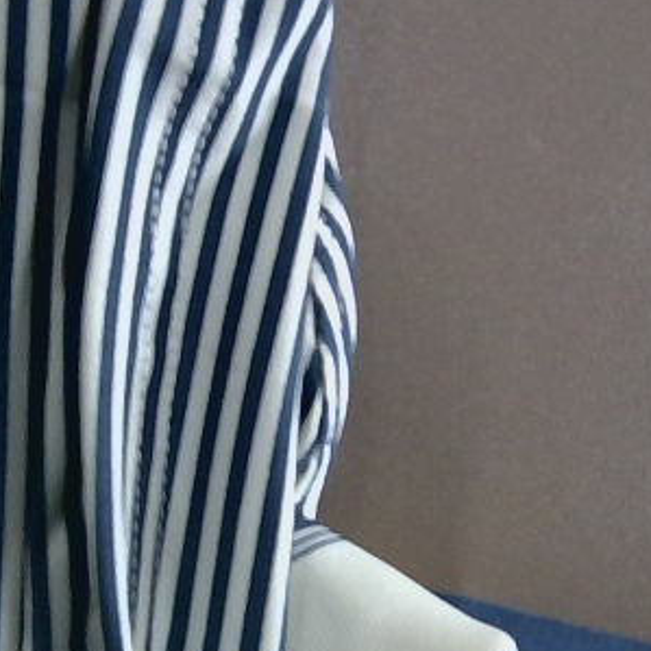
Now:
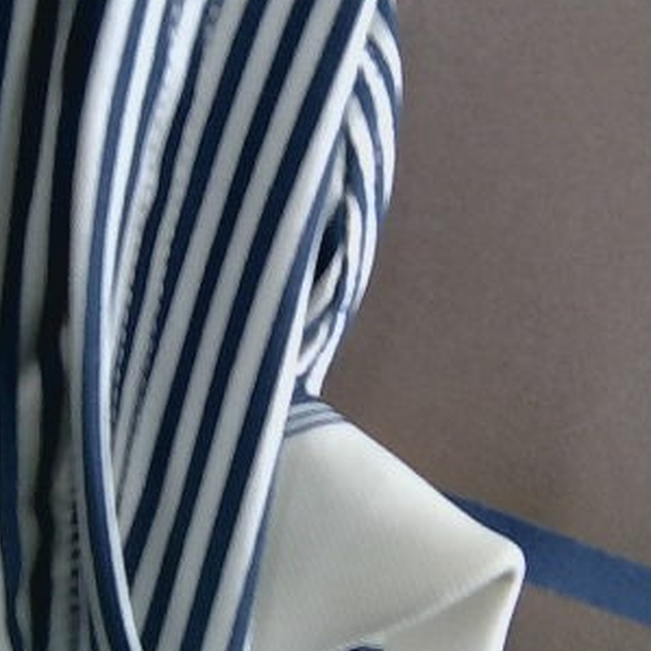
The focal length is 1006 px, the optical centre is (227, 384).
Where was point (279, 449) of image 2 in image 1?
[289, 574]
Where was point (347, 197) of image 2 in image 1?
[320, 345]
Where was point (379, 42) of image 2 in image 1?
[330, 209]
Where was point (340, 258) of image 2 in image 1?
[320, 398]
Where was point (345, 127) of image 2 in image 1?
[310, 287]
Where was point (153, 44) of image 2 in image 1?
[138, 242]
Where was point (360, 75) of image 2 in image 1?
[318, 240]
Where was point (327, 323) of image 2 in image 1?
[316, 455]
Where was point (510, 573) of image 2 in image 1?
out of view
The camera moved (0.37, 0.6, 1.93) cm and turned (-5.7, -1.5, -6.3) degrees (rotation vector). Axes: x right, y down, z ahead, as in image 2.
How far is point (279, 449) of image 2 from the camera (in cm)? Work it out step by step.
Match in image 1: (289, 574)
Lens distortion: small
Without the rotation = (289, 574) rotated by (5.7, 1.5, 6.3) degrees = (299, 479)
Disparity in y = 479 - 449 = 30 px
Pixels from centre = 479 - 384 = 95 px
Depth = (focal length × move down - pixels from centre × move ahead) / disparity = (1006 × 0.6 - 95 × 1.93) / 30 = (603.6 - 183.35) / 30 = 420.25 / 30 = 14.0 cm
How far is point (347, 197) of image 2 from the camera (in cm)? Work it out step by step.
Match in image 1: (320, 345)
Lens distortion: small
Without the rotation = (320, 345) rotated by (5.7, 1.5, 6.3) degrees = (357, 256)
Disparity in y = 256 - 197 = 59 px
Pixels from centre = 256 - 384 = -128 px
Depth = (focal length × move down - pixels from centre × move ahead) / disparity = (1006 × 0.6 - (-128) × 1.93) / 59 = (603.6 - (-247.04)) / 59 = 850.64 / 59 = 14.4 cm
